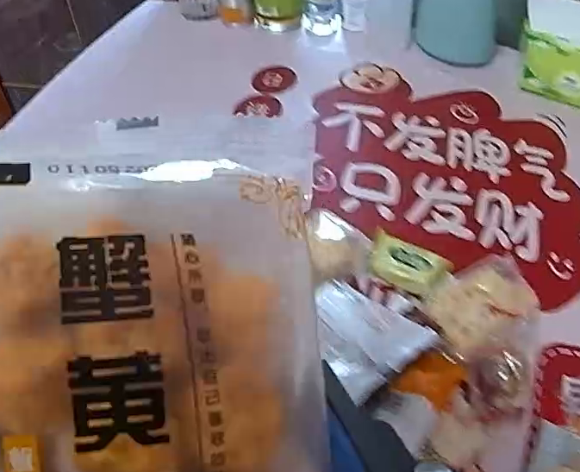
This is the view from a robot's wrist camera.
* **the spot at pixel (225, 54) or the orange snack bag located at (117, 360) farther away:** The spot at pixel (225, 54).
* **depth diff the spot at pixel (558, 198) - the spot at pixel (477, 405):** 5.9 in.
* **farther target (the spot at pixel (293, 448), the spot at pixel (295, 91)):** The spot at pixel (295, 91).
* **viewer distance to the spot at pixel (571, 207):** 19.7 in.
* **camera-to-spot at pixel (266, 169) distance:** 4.7 in.
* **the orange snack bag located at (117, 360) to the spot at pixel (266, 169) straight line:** 2.1 in.
